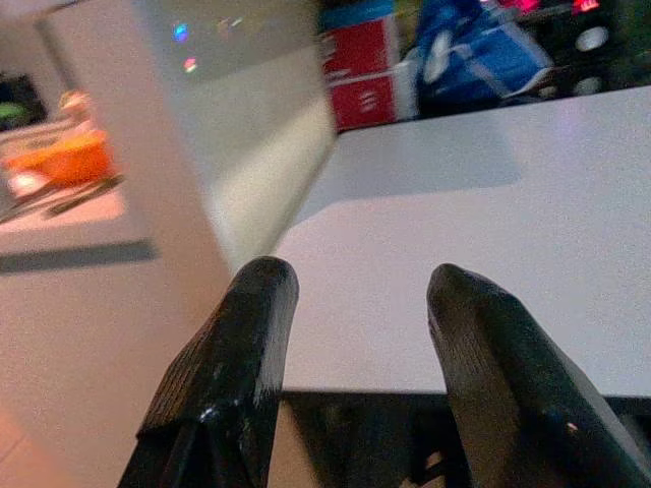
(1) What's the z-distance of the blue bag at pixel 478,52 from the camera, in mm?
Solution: 862
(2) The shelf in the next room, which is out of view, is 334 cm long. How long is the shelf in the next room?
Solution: 334 cm
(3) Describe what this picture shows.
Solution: Two dark gripper fingers point towards a bare white table, with red boxes and a blue bag at the far end and something orange on a surface to the left.
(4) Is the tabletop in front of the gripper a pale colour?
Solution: Yes, it is.
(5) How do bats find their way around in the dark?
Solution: Most bats use echolocation, making high-pitched sounds and listening for the echoes.
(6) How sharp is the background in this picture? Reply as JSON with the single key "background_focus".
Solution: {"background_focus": "blurry"}
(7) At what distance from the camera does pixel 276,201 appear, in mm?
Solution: 569
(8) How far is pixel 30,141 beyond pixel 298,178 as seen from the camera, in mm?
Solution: 246
